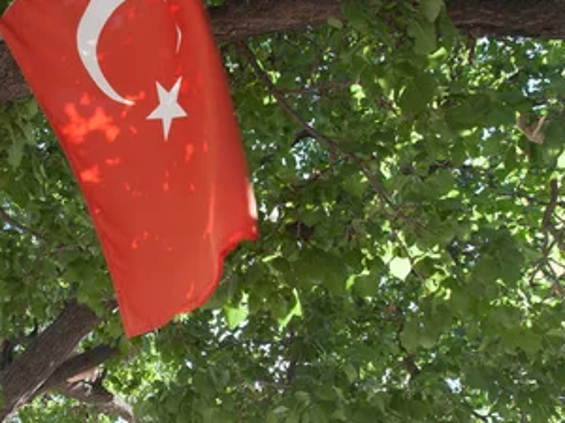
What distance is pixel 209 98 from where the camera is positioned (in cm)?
195

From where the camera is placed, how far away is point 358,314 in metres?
6.16

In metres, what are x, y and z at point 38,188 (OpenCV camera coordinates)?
(-1.68, -0.16, 3.88)

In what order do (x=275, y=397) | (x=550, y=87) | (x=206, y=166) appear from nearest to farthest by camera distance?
1. (x=206, y=166)
2. (x=550, y=87)
3. (x=275, y=397)

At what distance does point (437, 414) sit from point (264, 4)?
3027mm

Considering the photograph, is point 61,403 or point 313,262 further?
point 61,403

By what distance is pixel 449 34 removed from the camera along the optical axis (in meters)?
2.34

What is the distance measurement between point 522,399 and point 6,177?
3745 mm

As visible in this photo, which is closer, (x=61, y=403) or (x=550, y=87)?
(x=550, y=87)

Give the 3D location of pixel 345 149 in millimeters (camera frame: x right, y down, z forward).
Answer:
(314, -319, 3207)

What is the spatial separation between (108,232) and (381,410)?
89.4 inches

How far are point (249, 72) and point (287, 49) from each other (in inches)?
27.3

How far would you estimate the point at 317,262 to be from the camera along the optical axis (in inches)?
129

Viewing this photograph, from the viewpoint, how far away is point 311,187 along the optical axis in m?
3.44

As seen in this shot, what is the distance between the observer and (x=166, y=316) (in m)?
2.03

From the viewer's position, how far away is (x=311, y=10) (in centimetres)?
278

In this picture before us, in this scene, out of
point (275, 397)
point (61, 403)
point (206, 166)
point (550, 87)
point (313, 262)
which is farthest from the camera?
point (61, 403)

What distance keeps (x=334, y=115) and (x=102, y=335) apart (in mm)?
2767

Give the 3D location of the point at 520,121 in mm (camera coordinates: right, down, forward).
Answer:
(988, -373, 2715)

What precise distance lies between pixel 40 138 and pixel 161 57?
3.32 meters

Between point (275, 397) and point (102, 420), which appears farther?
point (102, 420)

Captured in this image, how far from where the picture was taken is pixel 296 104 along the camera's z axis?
4594mm

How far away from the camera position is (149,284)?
2.04 m
